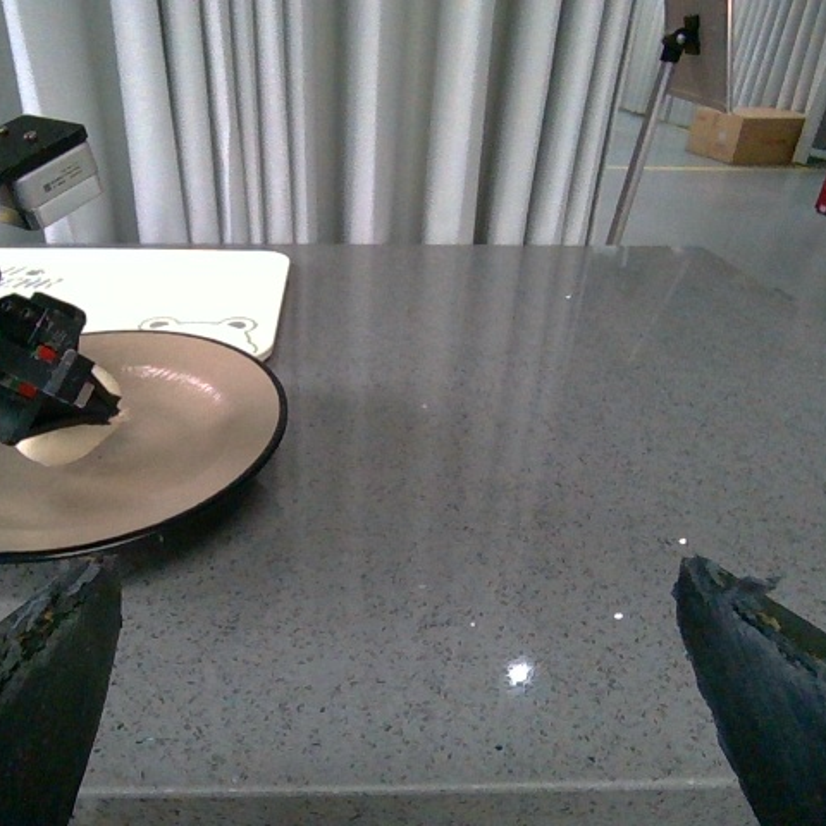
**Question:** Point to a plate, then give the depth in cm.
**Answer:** (191, 467), 37.4cm

